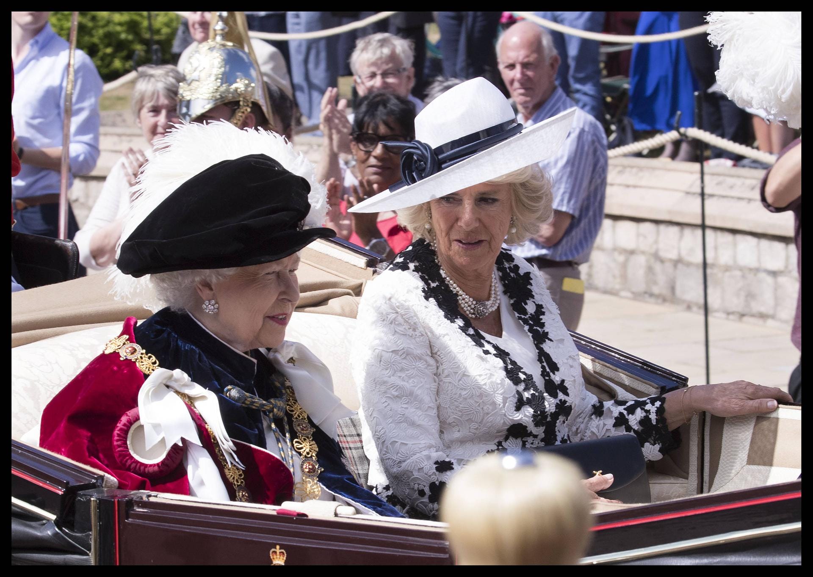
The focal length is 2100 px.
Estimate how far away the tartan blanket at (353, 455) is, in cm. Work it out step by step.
Endpoints: (348, 417), (363, 487)
Physical size: about 17.5 cm
Size in the image = sqrt((363 - 348)^2 + (487 - 417)^2) = 72 px
Depth = focal length * physical size / size in the image = 2100 * 17.5 / 72 = 510.4 cm
